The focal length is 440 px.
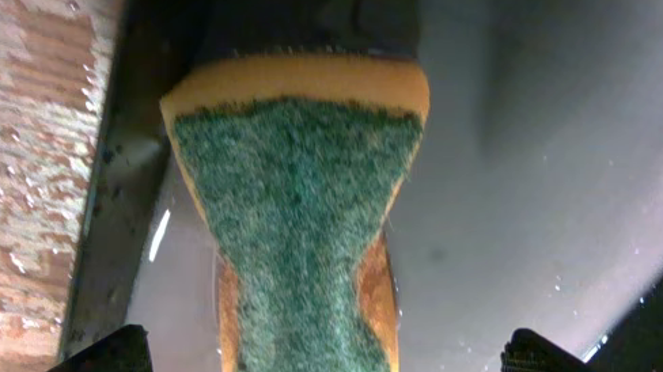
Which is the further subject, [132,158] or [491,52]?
[491,52]

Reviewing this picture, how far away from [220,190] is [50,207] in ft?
0.20

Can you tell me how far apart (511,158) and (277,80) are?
76 millimetres

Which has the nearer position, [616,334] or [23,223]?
[23,223]

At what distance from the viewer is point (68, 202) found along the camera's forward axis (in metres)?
0.12

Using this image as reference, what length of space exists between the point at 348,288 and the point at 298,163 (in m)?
0.04

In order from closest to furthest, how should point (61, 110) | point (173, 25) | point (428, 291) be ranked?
point (173, 25) → point (61, 110) → point (428, 291)

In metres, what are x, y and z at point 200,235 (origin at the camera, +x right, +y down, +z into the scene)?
(-0.037, 0.014, 0.123)

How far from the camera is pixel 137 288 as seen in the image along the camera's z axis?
0.13 meters

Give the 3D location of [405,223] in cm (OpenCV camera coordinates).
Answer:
(2.2, 1.1, 13.2)

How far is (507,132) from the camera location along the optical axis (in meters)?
0.12

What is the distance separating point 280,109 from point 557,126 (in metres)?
0.08

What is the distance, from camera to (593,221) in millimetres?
141

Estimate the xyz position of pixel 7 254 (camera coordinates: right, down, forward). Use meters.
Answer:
(-0.090, 0.019, 0.121)

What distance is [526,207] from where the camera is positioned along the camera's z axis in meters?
0.14

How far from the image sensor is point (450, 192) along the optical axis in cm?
12.9

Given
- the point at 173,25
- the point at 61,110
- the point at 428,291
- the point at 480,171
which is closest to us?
the point at 173,25

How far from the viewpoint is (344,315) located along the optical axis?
0.10 m

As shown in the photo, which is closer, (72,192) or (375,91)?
(375,91)

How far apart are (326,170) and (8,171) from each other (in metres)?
0.09

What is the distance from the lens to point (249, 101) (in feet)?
0.26

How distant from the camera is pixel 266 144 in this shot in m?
0.08
